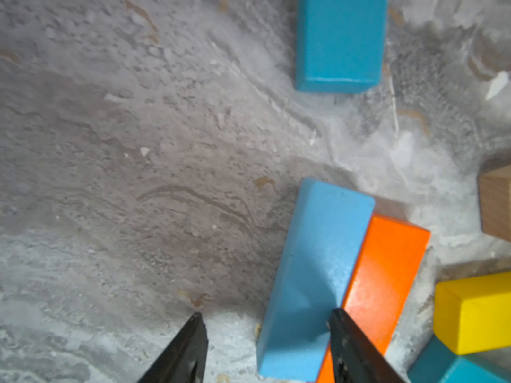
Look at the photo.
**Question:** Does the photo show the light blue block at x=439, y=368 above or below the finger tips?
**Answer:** below

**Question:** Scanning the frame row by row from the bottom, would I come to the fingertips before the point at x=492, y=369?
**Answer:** no

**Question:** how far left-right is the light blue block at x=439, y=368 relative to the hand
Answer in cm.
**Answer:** 8.9 cm to the right

